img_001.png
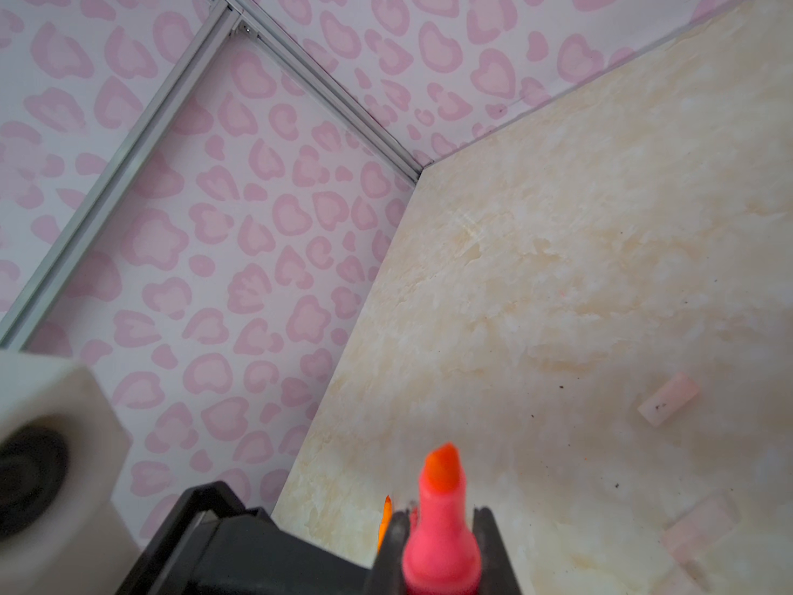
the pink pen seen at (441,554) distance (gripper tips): 0.032 metres
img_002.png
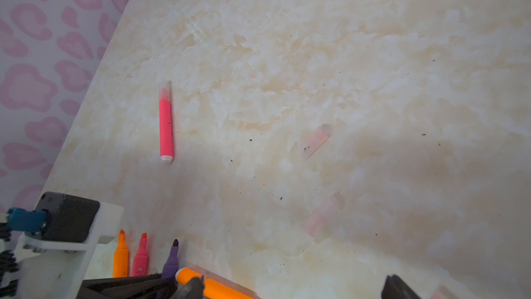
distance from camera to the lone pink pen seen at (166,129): 0.319 metres
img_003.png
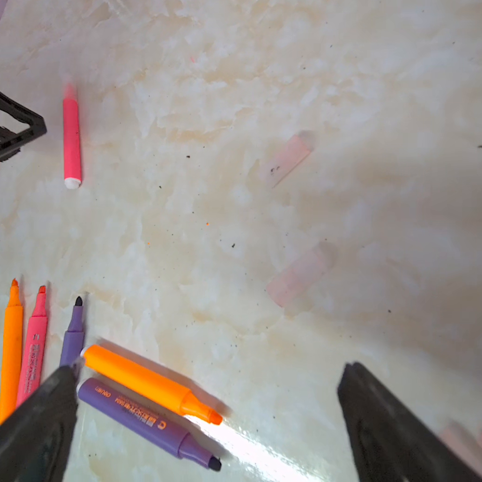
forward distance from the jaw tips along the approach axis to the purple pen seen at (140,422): 0.064 metres
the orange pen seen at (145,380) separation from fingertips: 0.144 metres
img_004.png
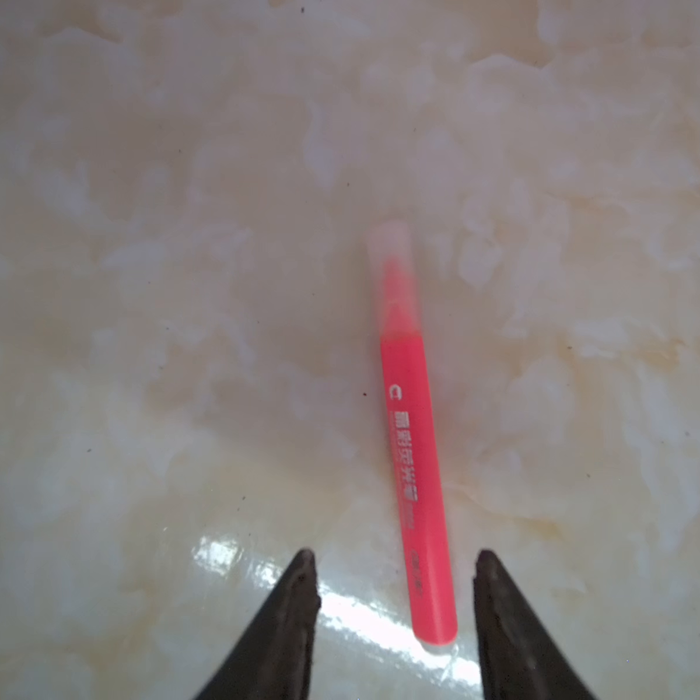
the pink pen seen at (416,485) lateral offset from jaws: 0.009 metres to the right
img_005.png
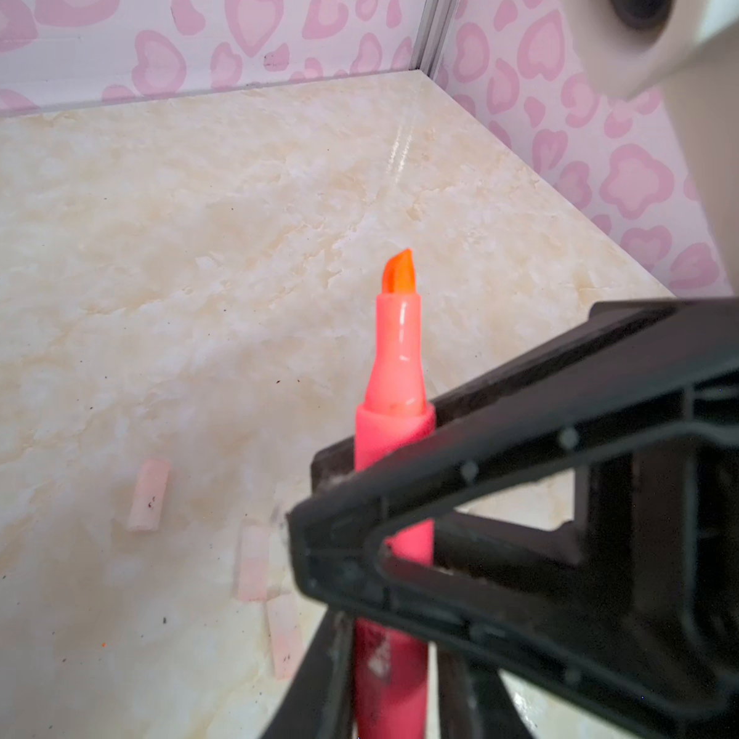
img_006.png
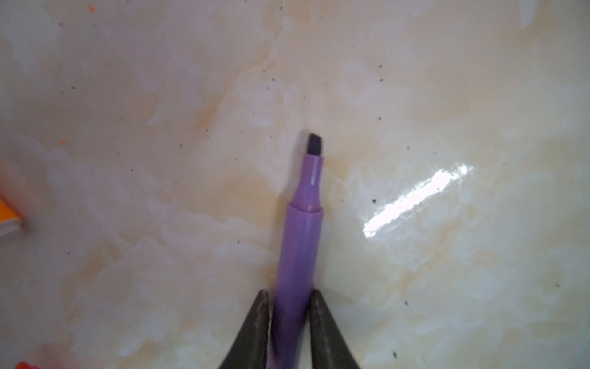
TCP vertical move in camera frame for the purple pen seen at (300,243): Up
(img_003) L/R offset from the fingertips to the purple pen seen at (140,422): 0.043 metres to the left
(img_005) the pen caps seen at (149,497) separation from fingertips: 0.207 metres
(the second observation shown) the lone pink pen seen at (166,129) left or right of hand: Left
